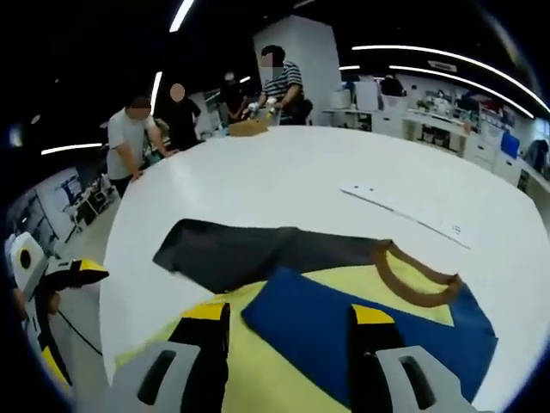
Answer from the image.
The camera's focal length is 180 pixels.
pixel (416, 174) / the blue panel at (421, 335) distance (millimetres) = 424
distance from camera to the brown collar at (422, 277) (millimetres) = 173
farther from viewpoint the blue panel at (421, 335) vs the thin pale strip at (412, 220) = thin pale strip
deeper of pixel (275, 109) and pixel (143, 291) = pixel (275, 109)
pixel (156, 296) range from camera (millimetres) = 215
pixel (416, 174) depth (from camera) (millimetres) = 388
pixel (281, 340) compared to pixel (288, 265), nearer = pixel (281, 340)
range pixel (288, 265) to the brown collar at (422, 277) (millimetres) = 179
